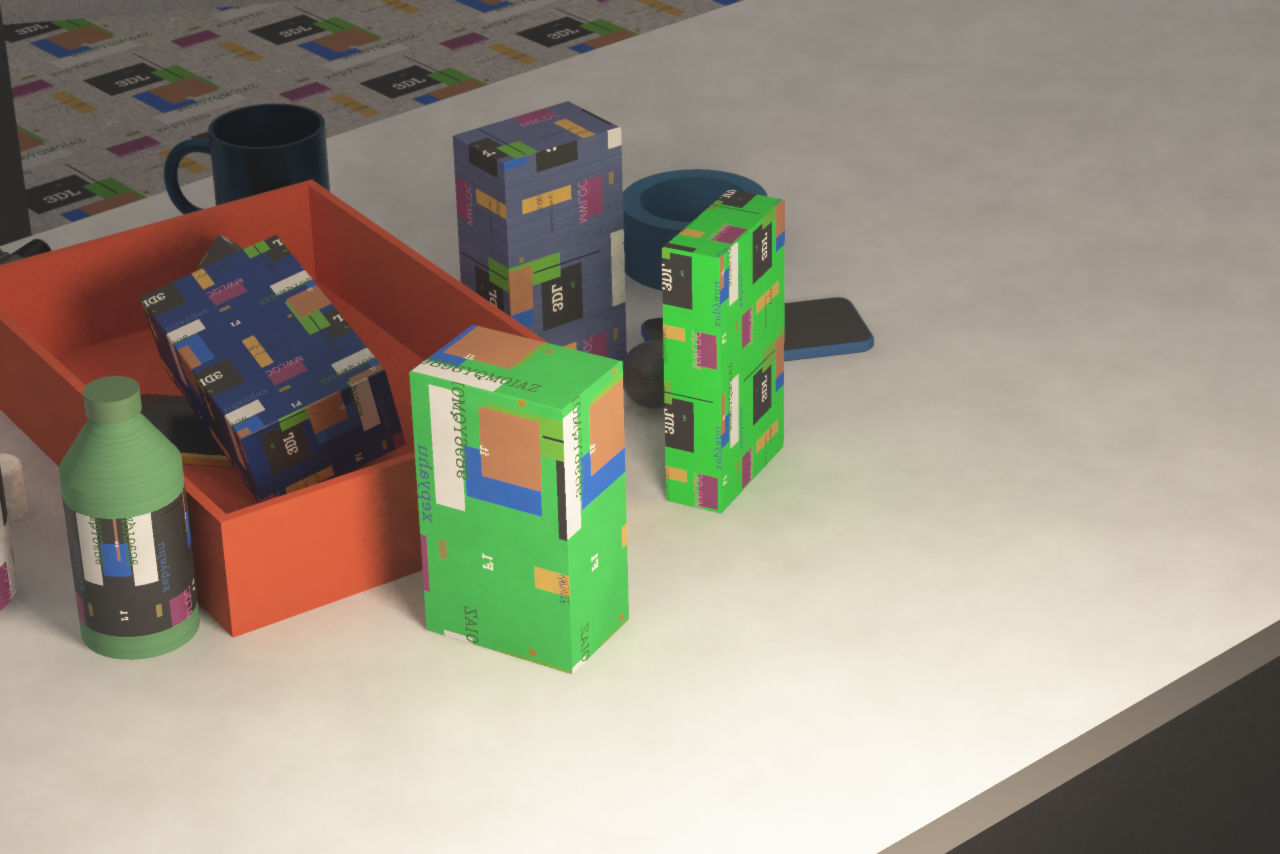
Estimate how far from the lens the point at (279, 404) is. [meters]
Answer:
1.68 metres
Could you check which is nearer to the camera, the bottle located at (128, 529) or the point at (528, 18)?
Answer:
the bottle located at (128, 529)
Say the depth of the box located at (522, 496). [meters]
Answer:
1.52 metres
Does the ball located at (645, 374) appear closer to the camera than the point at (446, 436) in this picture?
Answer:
no
